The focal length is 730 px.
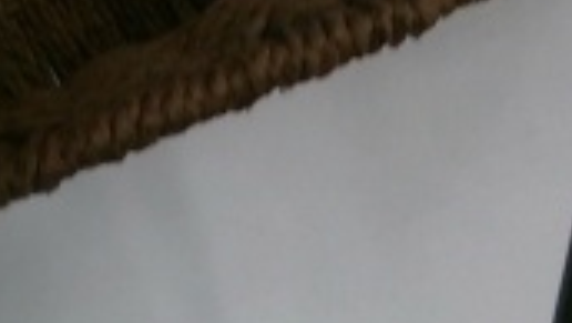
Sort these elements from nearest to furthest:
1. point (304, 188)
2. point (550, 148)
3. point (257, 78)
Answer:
1. point (257, 78)
2. point (304, 188)
3. point (550, 148)

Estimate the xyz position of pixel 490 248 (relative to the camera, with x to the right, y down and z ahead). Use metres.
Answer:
(0.068, 0.030, 0.267)

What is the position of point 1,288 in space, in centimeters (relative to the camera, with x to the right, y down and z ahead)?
(-9.3, 4.1, 22.3)

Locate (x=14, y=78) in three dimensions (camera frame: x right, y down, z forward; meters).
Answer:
(-0.082, -0.025, 0.209)

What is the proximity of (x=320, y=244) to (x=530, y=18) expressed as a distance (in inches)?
3.94

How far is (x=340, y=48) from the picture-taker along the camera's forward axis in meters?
0.115

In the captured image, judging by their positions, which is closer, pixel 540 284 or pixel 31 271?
pixel 31 271

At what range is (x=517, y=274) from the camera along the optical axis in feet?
0.892

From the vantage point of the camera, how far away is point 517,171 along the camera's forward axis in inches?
10.43

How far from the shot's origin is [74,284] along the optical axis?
230 mm

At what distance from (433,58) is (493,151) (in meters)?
0.039

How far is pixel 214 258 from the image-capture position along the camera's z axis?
0.241 meters

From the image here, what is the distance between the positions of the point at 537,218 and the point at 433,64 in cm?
6.6

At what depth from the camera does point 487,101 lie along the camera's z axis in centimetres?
25.8

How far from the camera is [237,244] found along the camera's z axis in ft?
0.796

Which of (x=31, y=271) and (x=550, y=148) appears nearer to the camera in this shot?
(x=31, y=271)

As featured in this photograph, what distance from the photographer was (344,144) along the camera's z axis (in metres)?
0.247

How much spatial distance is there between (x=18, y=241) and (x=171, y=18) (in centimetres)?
8.6

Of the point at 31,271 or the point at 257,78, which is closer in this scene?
the point at 257,78

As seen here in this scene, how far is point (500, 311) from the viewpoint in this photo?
0.895 ft

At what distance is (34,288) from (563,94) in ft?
0.615

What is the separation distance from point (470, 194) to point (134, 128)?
6.92 inches

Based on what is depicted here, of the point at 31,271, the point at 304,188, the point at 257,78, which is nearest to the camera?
the point at 257,78
